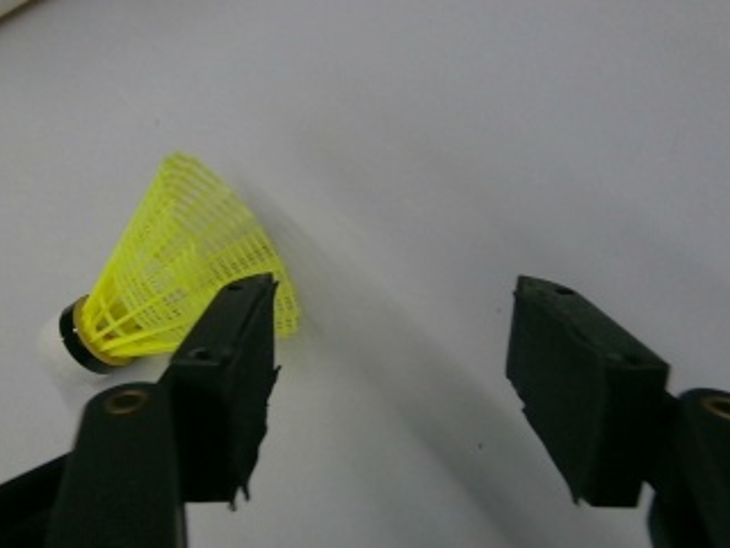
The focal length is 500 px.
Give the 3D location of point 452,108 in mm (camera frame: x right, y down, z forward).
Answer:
(36, -69, 209)

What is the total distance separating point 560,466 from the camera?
3.31 inches

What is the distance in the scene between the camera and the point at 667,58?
21.1 cm

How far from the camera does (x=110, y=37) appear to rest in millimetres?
248

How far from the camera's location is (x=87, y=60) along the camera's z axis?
0.242 metres

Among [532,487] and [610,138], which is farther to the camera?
[610,138]

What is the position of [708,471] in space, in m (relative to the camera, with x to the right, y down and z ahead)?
(0.039, 0.023, 0.058)

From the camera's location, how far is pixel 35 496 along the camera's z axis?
61 millimetres

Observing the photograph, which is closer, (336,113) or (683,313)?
(683,313)

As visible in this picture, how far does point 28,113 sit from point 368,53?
0.165 meters

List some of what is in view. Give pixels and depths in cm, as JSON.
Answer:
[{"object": "shuttlecock", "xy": [167, 275], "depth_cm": 13.1}]

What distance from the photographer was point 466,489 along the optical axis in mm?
145

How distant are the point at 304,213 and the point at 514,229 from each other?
78mm

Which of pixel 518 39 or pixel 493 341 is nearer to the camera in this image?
pixel 493 341

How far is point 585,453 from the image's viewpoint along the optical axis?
0.251ft

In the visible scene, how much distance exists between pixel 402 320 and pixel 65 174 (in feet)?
0.530

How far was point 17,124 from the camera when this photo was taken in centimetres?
22.7

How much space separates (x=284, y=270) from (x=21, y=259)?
0.110m
